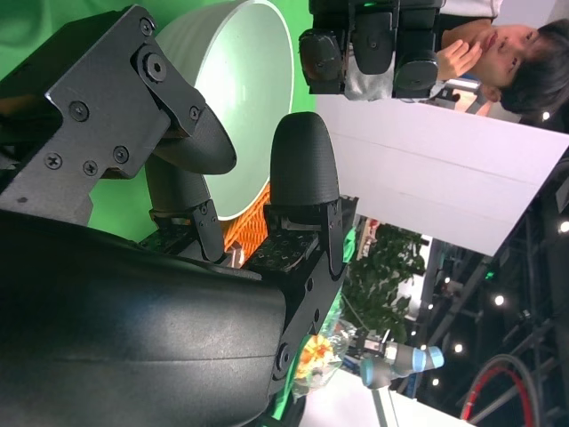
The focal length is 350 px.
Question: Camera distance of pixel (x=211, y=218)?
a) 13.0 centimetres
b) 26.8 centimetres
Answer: a)

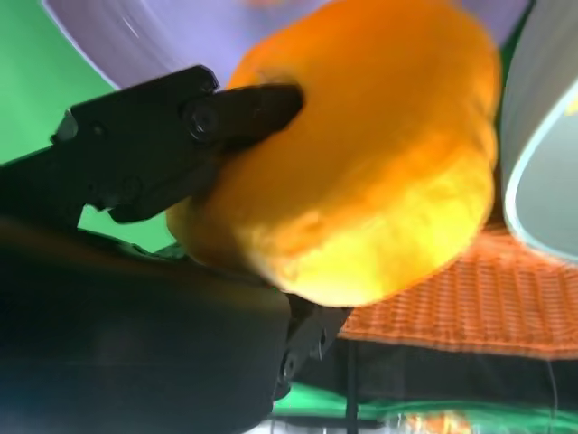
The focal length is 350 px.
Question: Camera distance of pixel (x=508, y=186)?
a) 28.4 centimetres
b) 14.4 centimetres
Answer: b)

